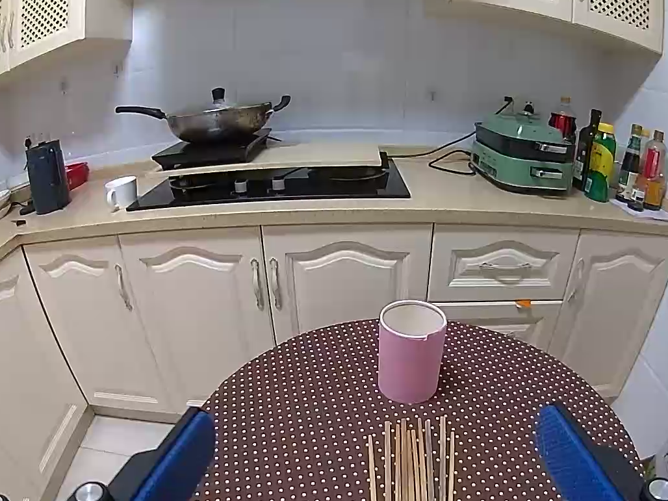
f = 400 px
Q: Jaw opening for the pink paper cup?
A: Approximately 7.7 cm
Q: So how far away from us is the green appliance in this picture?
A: Approximately 98.8 cm
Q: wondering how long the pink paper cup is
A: Approximately 13.3 cm
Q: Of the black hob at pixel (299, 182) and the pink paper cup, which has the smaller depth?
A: The pink paper cup
